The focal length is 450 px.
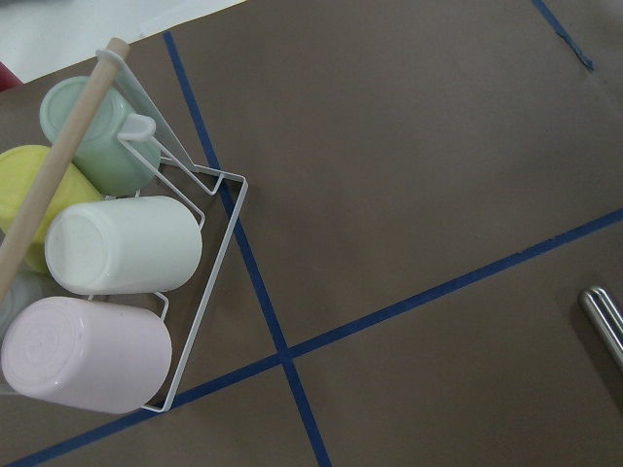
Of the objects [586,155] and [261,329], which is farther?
[586,155]

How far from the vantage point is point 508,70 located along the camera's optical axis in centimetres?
47.9

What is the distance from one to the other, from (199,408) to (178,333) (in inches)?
2.70

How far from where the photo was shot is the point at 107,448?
1.275ft

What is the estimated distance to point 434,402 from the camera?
15.03 inches

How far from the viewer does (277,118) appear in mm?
481

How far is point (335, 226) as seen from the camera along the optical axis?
0.438 meters

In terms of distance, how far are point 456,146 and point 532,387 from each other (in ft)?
0.768

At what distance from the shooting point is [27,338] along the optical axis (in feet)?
0.851

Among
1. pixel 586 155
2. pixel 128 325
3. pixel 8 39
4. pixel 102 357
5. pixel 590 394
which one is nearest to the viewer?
pixel 102 357

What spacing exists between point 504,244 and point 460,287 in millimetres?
59

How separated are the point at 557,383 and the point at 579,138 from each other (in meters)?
0.239

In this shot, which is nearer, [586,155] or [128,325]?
[128,325]

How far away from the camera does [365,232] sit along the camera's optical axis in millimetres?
434

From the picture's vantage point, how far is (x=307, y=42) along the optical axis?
0.510 m

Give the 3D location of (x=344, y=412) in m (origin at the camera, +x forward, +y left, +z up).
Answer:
(0.384, -0.027, -0.149)

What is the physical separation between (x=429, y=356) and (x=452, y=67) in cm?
30.4

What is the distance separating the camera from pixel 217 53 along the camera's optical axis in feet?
1.687

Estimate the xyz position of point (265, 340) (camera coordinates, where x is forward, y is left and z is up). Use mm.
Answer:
(408, 42, -94)

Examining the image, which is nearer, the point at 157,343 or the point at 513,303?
the point at 157,343

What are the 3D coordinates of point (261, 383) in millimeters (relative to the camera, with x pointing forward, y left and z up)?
(396, 44, -129)

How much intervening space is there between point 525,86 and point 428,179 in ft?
0.490

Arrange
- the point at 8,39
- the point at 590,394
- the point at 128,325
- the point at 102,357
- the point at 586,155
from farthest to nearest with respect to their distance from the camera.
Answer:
the point at 8,39 > the point at 586,155 > the point at 590,394 > the point at 128,325 > the point at 102,357
